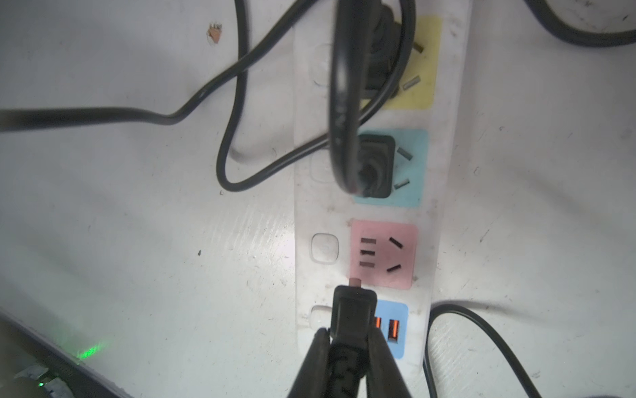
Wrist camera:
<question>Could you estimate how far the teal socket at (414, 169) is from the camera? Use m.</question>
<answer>Around 0.109 m</answer>
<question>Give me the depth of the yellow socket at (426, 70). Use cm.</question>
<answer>Around 10.0 cm</answer>
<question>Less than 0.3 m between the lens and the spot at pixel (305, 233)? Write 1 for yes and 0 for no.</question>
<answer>1</answer>
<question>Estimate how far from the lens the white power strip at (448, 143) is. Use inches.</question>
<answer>Around 4.1 in</answer>
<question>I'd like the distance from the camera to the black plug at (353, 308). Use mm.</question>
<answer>Around 92 mm</answer>
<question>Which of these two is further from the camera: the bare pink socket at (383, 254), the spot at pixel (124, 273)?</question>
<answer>The spot at pixel (124, 273)</answer>
